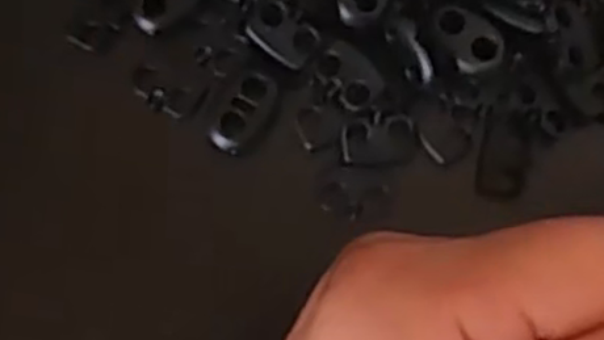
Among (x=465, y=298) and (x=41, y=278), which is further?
(x=41, y=278)

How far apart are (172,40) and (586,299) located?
12.4 centimetres

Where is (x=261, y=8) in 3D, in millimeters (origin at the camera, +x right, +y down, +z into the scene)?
(-10, -39, 223)

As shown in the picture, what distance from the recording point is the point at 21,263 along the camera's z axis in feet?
1.860

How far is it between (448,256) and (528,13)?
91mm

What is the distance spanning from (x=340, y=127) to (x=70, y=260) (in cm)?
40.0

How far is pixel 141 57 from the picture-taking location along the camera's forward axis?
229mm

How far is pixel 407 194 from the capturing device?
8.97 inches

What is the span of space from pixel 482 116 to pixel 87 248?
16.26 inches

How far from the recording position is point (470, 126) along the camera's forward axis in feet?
0.745

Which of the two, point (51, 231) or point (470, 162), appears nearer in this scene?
point (470, 162)

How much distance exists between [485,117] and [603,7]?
0.130ft

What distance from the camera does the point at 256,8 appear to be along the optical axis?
22.4cm

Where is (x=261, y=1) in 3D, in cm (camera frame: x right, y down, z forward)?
(-1.0, -4.1, 22.3)

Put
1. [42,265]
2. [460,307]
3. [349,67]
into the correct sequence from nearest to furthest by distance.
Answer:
[460,307], [349,67], [42,265]

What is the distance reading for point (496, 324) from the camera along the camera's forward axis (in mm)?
147

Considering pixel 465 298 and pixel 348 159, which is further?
pixel 348 159

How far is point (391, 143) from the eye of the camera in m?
0.225

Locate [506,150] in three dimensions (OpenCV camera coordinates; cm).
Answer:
(5.0, -0.5, 22.5)

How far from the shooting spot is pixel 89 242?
1.945 feet

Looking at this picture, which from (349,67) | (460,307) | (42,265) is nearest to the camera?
(460,307)

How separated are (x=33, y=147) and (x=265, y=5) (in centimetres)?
37.2

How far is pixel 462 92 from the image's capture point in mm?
227
